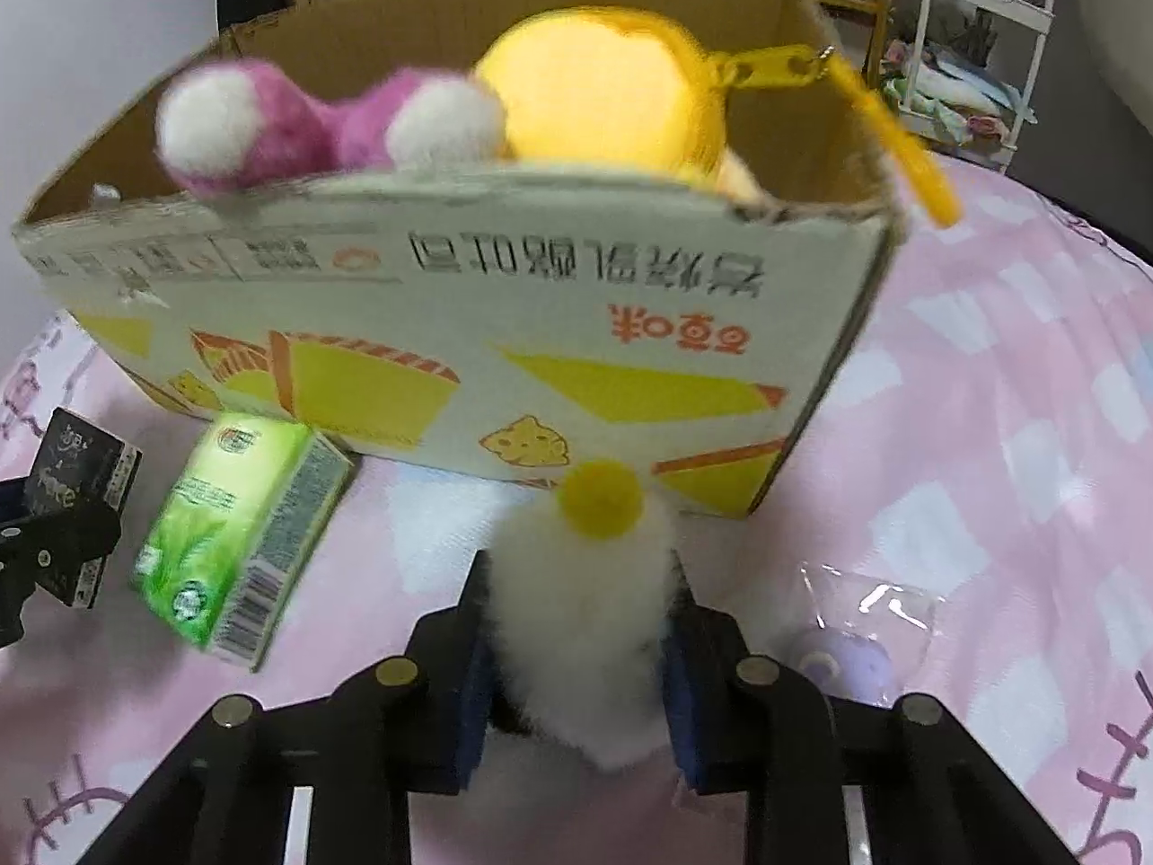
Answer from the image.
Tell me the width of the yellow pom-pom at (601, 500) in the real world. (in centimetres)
1.6 centimetres
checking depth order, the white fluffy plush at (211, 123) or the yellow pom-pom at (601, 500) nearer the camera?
the white fluffy plush
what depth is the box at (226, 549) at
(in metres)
0.130 metres
